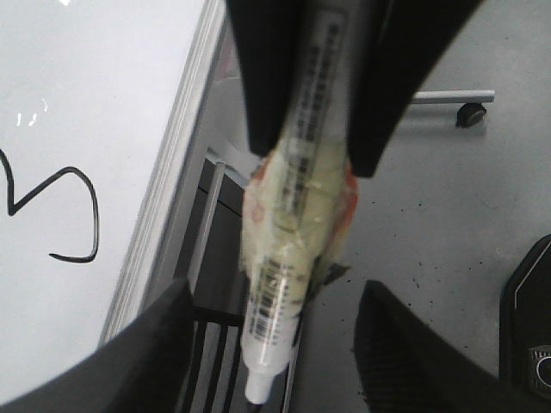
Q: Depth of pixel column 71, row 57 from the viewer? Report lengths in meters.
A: 0.266
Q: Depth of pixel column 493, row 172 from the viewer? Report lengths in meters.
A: 1.029
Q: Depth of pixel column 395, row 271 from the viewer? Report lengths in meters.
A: 1.023
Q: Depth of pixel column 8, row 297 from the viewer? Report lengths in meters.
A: 0.232
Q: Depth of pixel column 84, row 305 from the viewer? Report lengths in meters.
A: 0.253
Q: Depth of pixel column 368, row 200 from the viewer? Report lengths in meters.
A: 1.115
